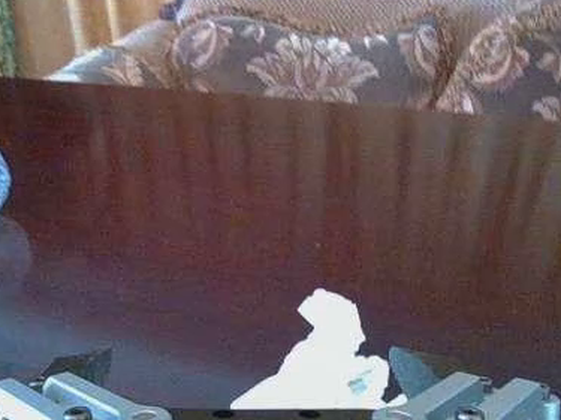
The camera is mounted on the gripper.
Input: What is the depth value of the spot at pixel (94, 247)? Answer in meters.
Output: approximately 0.353 m
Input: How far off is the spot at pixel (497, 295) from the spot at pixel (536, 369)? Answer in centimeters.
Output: approximately 5.1 cm
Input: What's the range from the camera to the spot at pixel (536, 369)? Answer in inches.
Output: approximately 10.5 in
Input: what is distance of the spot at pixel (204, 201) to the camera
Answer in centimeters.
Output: approximately 39.7 cm
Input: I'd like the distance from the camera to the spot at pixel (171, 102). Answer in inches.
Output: approximately 22.0 in
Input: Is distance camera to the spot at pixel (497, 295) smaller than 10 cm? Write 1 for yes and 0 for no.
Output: 0
